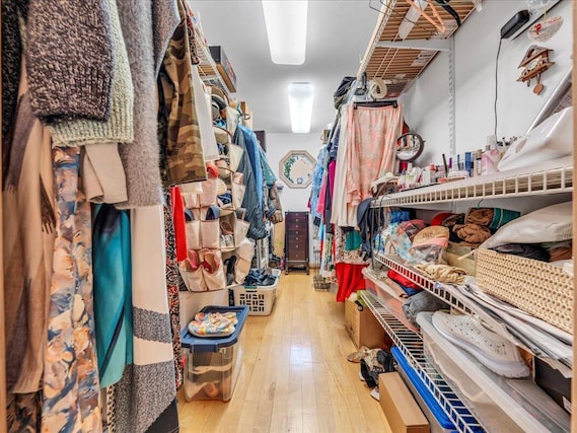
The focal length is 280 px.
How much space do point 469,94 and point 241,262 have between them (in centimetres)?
162

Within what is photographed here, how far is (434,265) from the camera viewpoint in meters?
0.90

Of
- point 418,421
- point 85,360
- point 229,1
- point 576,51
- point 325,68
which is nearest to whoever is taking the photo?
point 576,51

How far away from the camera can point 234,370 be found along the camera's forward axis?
1.56 m

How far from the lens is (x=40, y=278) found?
0.39m

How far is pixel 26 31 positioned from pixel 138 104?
0.14m

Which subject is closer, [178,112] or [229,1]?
[178,112]

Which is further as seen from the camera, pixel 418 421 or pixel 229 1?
pixel 229 1

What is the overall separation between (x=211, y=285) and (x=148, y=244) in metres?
1.19

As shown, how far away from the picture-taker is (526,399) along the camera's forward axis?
0.57 m

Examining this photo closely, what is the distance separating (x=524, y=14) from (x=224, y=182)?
59.9 inches

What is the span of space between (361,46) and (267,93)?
1.35m

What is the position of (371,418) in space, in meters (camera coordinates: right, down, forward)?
(0.39, 0.96, 1.31)

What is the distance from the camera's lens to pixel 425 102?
5.72ft

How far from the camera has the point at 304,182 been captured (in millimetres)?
5148

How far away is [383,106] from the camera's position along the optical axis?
1.80 metres

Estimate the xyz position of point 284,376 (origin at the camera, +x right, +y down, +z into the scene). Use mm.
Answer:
(-23, 964, 1671)

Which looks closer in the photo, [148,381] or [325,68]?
[148,381]

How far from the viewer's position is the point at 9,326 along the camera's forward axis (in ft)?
1.25

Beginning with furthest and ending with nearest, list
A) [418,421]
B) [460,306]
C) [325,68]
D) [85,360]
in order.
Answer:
[325,68] → [418,421] → [460,306] → [85,360]

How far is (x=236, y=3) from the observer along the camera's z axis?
6.11 feet

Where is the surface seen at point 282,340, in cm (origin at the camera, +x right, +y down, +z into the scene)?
(-5, 96, 215)

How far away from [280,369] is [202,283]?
2.44 ft
